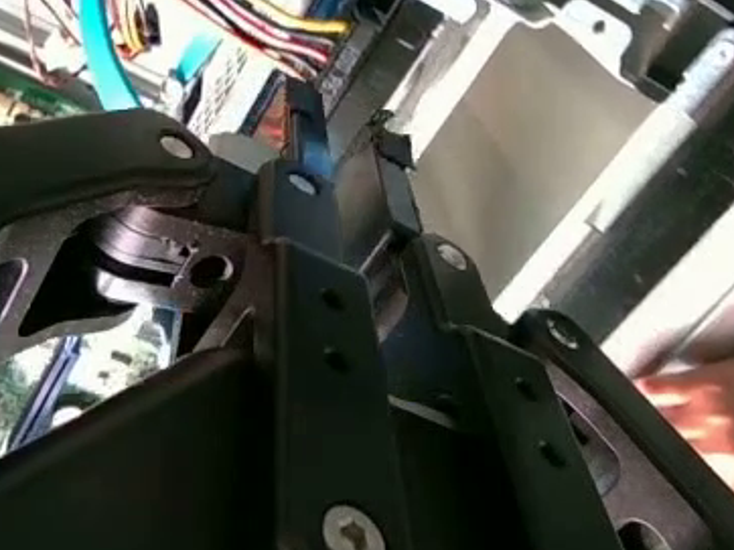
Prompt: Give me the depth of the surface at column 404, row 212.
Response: Around 137 mm.

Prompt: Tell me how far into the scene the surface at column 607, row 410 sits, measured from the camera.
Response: Around 115 mm.

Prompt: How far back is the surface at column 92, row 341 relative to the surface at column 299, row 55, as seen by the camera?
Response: Around 216 mm.

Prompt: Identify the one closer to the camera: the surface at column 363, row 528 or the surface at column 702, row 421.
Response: The surface at column 363, row 528.

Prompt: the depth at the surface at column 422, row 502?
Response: Around 83 mm.

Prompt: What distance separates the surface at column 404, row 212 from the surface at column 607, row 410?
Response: Around 45 mm.

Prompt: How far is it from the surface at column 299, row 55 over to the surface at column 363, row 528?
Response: Around 123 mm.

